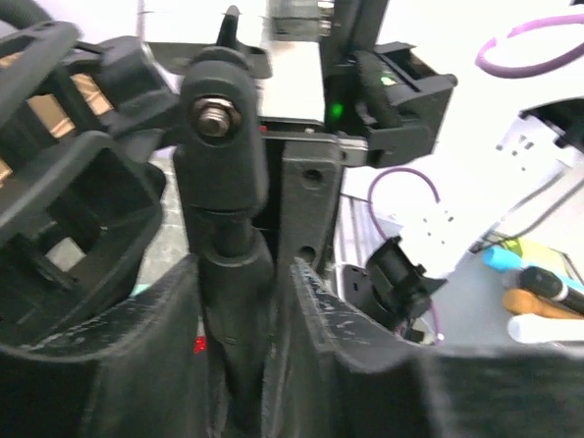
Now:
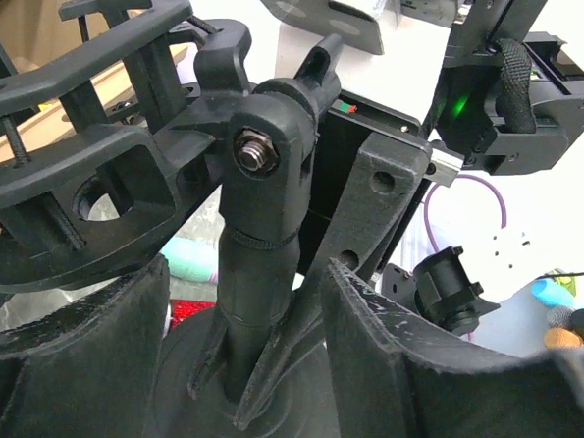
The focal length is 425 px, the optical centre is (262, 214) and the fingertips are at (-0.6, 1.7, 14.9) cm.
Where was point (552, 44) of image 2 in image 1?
[405, 50]
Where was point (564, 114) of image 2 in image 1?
[421, 107]
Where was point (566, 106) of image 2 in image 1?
[420, 101]
